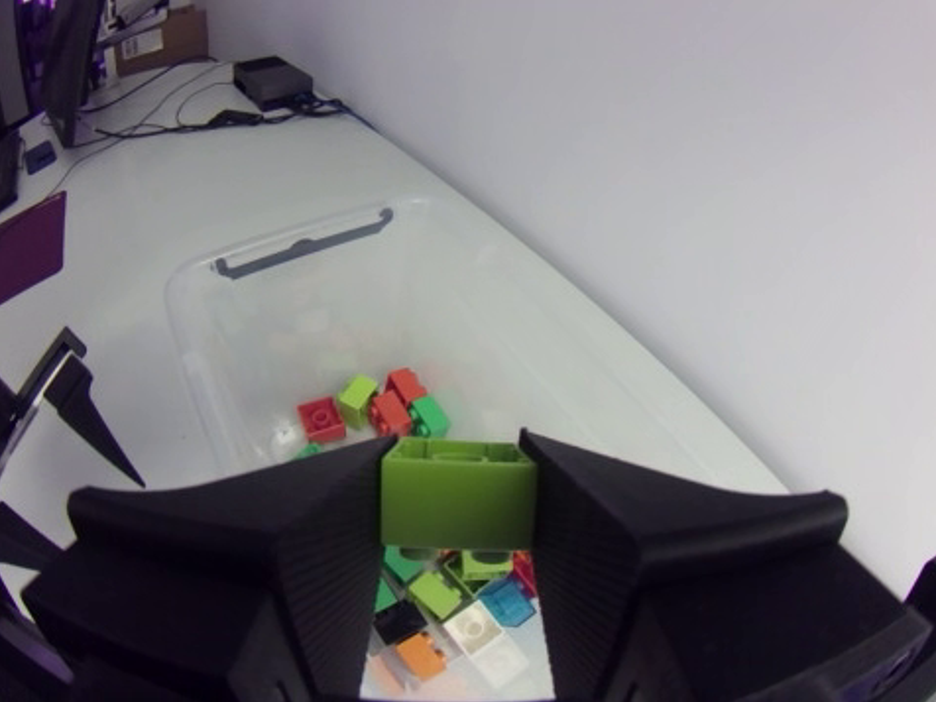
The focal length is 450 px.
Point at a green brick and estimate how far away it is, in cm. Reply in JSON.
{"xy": [360, 388], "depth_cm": 35.1}
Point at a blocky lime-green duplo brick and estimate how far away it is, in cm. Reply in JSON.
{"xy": [457, 484], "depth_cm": 9.1}
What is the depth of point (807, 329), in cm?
33.9
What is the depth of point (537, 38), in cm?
43.8
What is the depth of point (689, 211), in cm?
39.9
